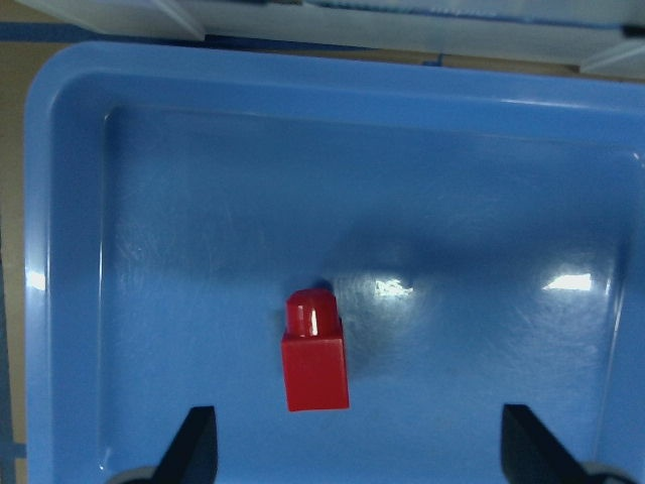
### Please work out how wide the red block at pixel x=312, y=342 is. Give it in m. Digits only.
0.029

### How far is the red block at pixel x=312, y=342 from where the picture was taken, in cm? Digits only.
22.2

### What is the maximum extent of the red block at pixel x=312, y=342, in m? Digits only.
0.059

